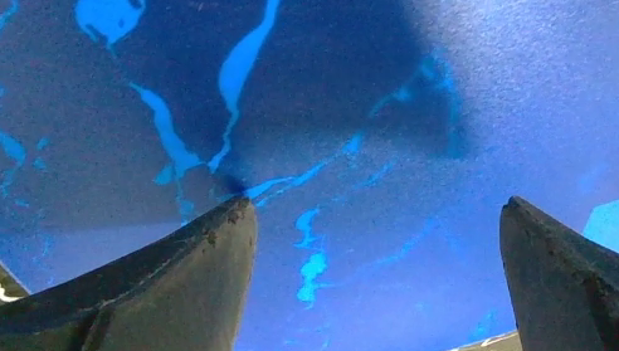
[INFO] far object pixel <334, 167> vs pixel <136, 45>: pixel <334, 167>
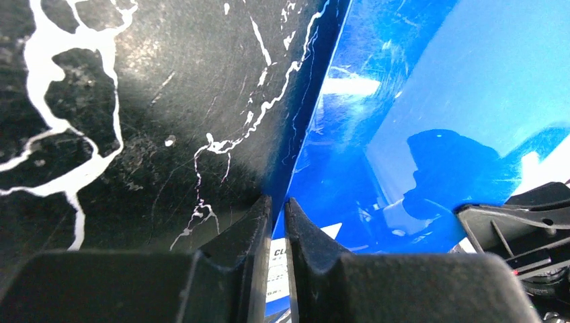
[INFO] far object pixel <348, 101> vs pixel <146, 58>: pixel <348, 101>
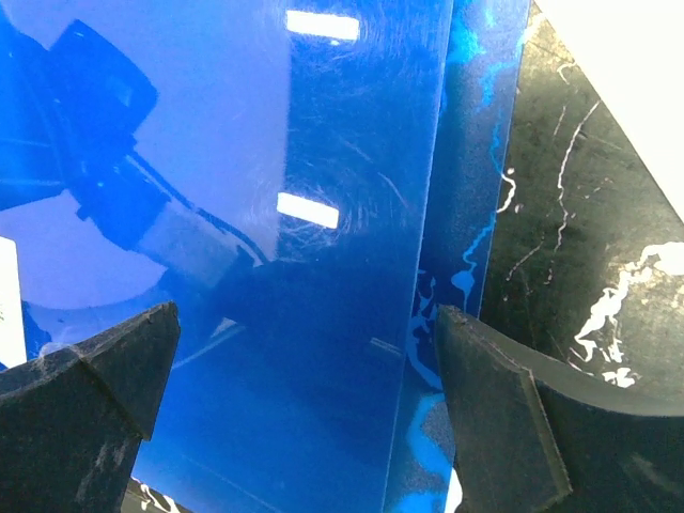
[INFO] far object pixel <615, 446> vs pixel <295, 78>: pixel <295, 78>
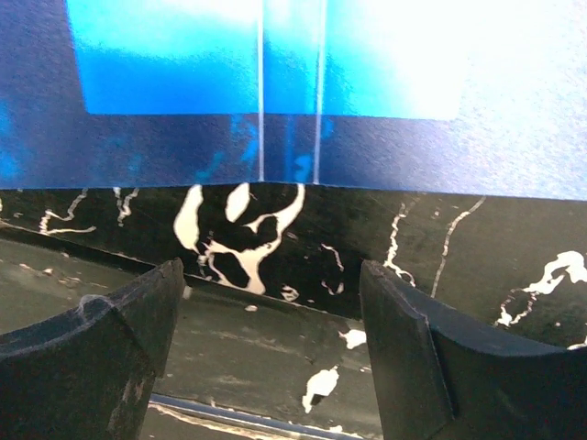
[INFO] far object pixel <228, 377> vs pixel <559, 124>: pixel <228, 377>
